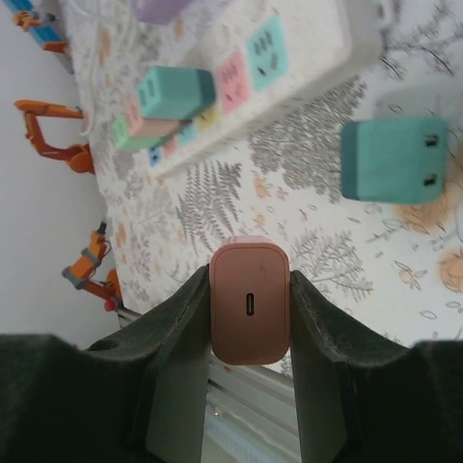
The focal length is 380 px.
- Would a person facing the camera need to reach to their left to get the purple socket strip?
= no
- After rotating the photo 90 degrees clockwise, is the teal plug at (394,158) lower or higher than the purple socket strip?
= lower
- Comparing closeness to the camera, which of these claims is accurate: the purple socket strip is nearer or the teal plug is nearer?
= the teal plug is nearer
